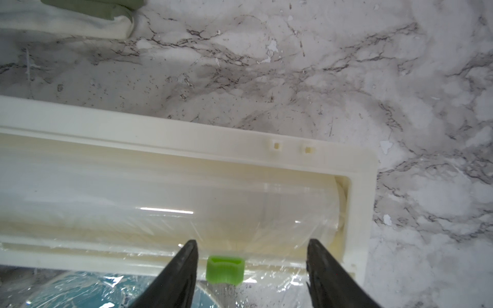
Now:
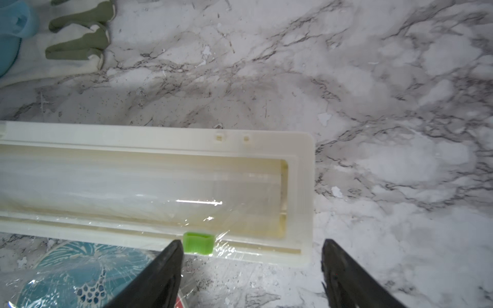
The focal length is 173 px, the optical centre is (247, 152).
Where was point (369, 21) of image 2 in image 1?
[437, 54]
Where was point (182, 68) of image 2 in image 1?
[241, 60]
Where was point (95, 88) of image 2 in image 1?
[118, 61]
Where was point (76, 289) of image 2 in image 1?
out of view
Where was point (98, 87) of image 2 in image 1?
[123, 61]
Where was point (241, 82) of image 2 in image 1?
[308, 92]
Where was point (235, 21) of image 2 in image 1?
[308, 19]
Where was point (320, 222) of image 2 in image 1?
[369, 248]
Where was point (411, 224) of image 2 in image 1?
[443, 252]
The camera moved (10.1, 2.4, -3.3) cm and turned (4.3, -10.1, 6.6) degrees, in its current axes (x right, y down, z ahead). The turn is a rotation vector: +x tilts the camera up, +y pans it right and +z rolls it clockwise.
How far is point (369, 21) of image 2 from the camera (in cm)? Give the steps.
In image 1: (437, 54)
Lens distortion: small, but non-square pixels can throw off triangulation
Estimated depth ≈ 20.3 cm
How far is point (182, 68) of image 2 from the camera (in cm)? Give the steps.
In image 1: (241, 60)
Lens distortion: small, but non-square pixels can throw off triangulation
Estimated depth ≈ 22.3 cm
